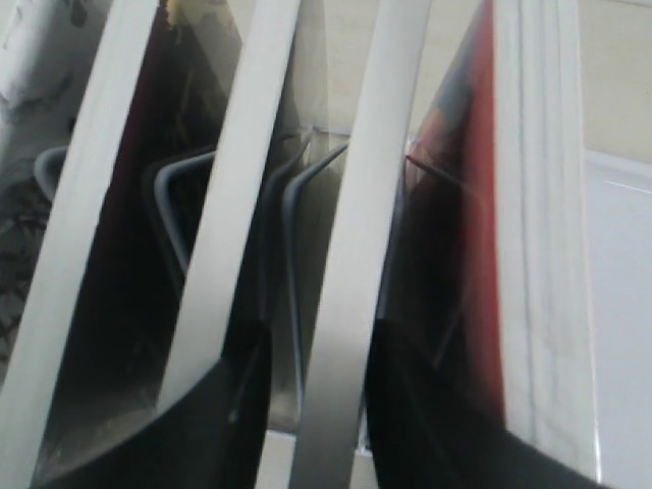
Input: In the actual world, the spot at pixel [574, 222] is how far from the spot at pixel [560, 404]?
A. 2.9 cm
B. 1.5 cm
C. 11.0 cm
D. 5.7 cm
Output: A
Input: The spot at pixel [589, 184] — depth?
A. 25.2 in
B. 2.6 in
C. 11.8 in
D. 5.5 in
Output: C
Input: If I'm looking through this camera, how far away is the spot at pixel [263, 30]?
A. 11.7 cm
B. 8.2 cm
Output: A
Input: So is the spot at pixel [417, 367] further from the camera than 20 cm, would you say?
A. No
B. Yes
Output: A
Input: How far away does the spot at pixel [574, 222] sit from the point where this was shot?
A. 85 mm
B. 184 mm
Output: A
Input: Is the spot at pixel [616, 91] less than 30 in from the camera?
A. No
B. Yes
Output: B
